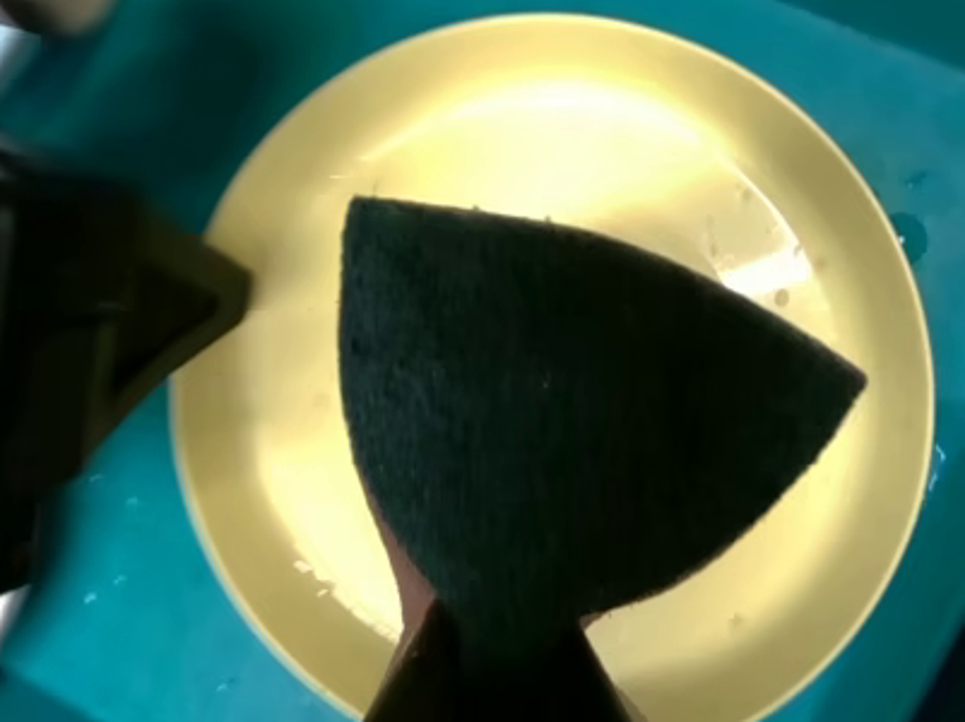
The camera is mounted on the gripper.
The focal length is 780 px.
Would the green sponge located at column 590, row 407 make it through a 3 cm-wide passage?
No
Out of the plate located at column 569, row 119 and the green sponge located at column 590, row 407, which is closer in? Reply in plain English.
The green sponge sits closer.
